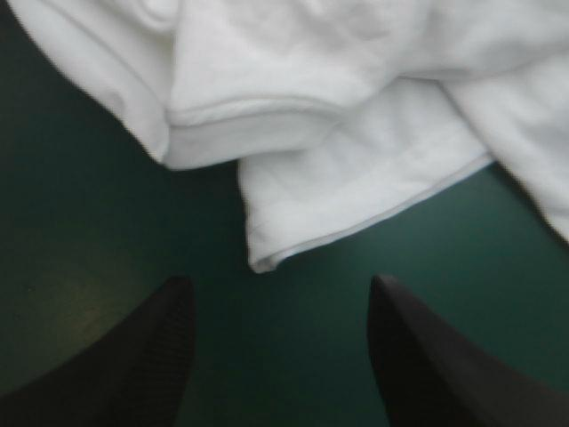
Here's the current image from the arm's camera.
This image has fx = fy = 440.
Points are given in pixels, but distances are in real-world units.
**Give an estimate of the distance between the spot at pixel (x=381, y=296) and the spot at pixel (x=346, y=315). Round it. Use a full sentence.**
The spot at pixel (x=346, y=315) lies at a distance from the spot at pixel (x=381, y=296) of about 0.10 m.

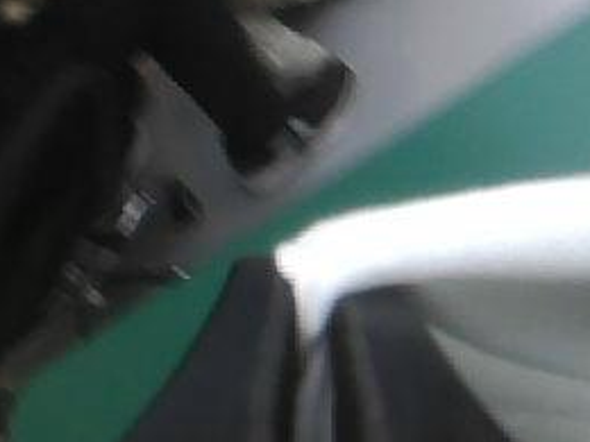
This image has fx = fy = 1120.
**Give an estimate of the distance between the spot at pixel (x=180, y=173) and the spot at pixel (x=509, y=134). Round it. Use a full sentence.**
The spot at pixel (x=509, y=134) lies at a distance from the spot at pixel (x=180, y=173) of about 1.59 m.

